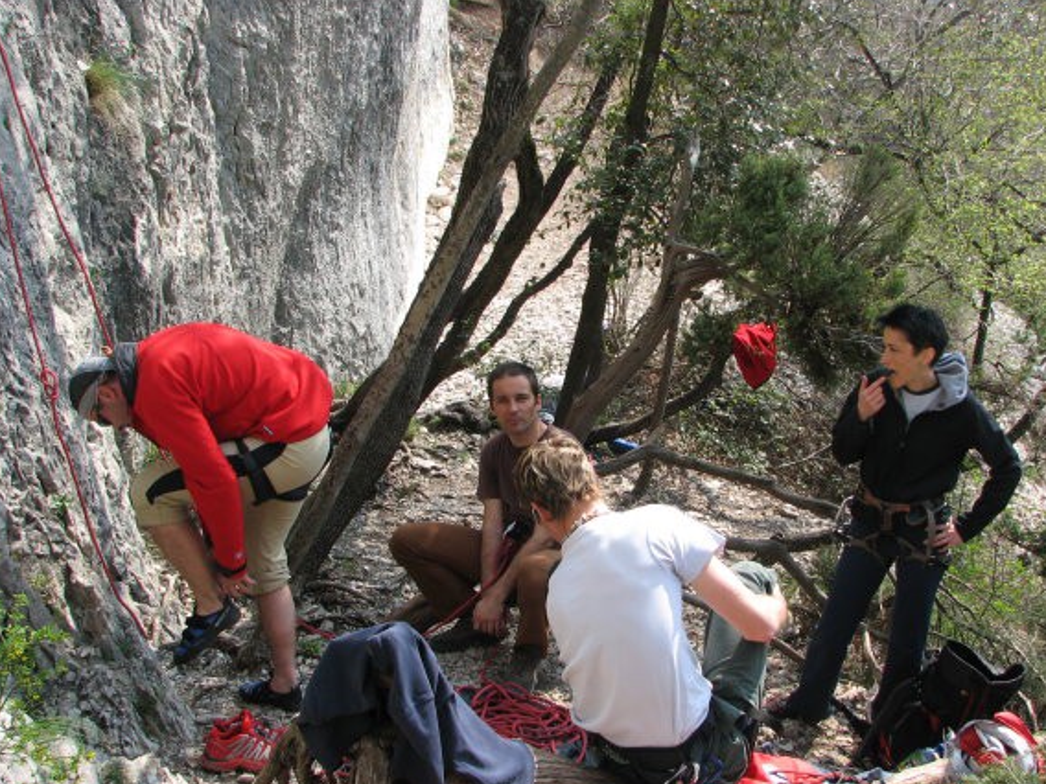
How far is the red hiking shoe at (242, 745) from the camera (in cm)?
332.2
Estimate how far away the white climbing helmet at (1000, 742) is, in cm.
343.8
